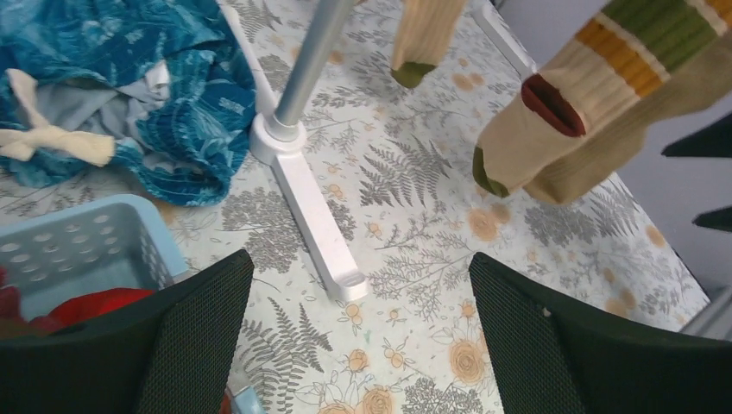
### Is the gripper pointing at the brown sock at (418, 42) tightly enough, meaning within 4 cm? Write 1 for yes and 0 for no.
0

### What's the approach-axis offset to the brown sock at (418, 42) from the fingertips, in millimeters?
328 mm from the fingertips.

